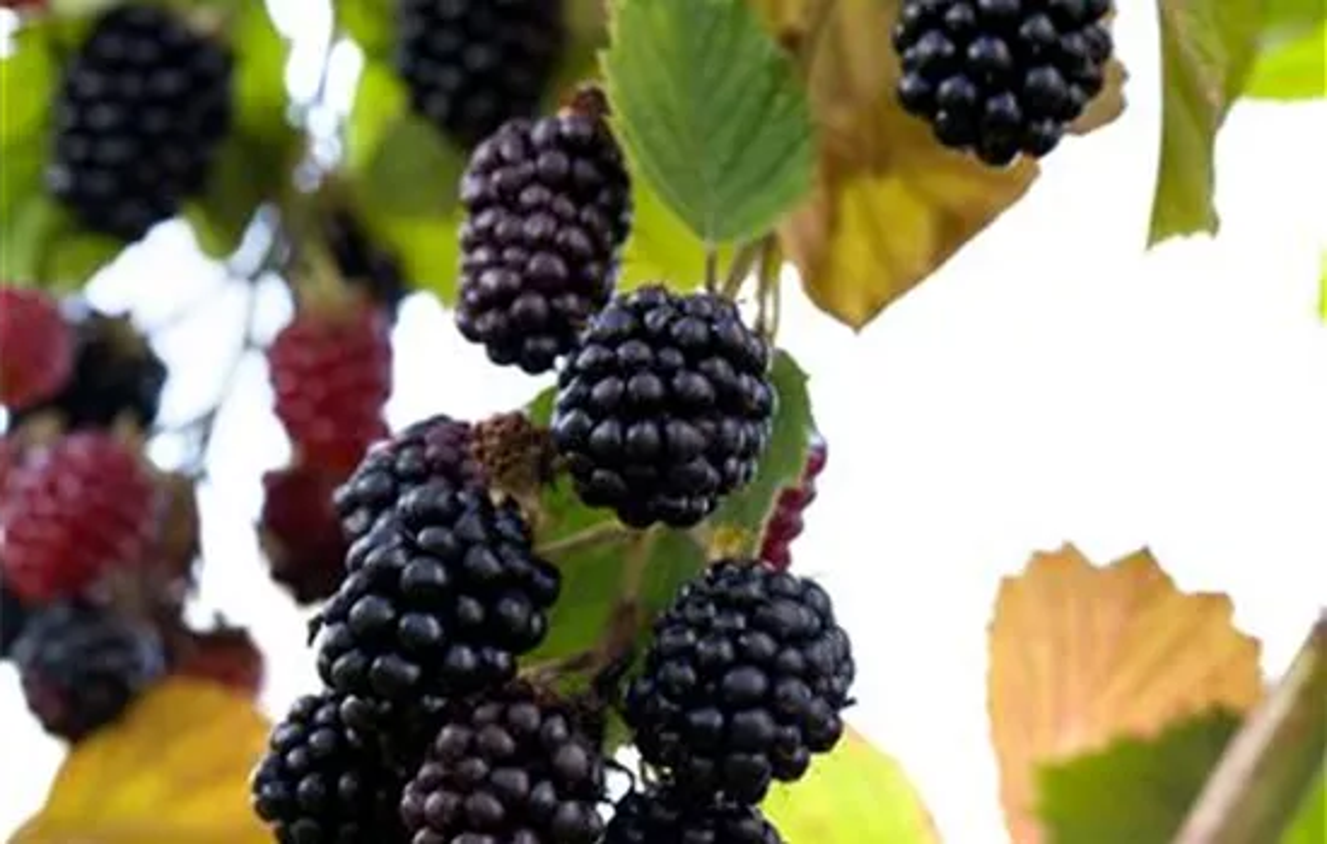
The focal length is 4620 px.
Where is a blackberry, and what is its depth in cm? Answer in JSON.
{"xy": [541, 235], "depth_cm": 43.4}
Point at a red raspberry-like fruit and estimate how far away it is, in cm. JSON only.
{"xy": [334, 382], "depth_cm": 56.6}
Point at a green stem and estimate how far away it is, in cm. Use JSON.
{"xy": [585, 538], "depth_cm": 41.4}
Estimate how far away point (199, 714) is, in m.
0.56
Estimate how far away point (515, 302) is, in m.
0.43
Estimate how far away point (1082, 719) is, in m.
0.44
